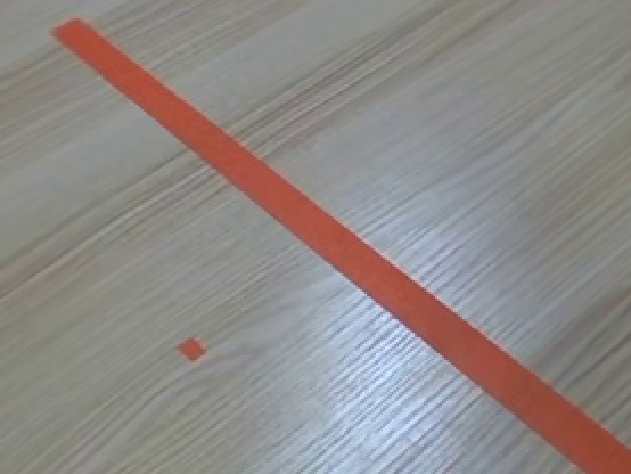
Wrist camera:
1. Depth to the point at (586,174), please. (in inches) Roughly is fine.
17in
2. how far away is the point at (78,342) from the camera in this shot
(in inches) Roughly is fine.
15in
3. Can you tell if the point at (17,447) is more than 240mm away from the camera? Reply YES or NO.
YES
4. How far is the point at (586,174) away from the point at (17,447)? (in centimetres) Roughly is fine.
28cm
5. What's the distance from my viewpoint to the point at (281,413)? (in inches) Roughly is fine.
14in
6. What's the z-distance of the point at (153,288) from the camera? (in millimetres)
392mm
